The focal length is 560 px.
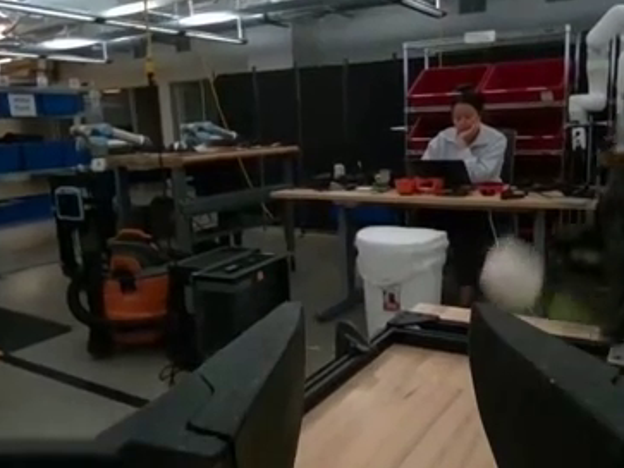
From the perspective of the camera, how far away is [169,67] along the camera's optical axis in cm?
523.8

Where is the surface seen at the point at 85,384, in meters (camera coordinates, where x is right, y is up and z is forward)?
(-1.029, -0.686, 2.593)

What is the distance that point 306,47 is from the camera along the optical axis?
5.070 meters

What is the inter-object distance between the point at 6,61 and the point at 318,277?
3575 millimetres

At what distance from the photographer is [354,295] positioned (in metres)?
3.346

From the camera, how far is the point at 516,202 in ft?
8.160

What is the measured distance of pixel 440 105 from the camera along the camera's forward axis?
3.532 metres

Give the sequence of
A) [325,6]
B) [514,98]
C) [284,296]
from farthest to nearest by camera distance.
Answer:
[325,6] > [514,98] > [284,296]

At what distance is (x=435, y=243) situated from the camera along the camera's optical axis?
2530 mm

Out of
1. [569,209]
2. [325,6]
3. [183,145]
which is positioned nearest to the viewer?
[569,209]

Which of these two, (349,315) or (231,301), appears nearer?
(231,301)

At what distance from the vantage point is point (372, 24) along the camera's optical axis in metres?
4.861

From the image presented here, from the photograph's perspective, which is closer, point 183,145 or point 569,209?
point 569,209

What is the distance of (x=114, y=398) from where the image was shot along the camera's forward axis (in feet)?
8.067

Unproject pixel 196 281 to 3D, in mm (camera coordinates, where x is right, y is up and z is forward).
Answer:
(-500, -208, 2480)

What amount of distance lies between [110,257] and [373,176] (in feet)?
4.935

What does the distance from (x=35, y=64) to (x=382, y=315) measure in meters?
4.293

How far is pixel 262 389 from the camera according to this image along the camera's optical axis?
0.070 m

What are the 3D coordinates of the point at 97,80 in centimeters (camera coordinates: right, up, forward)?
(-198.7, 143.1, 528.9)

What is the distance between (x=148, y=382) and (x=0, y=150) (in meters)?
3.058

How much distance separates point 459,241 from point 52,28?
14.469 feet

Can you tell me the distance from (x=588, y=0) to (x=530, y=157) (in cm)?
161.6

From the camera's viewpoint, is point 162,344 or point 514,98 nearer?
point 162,344
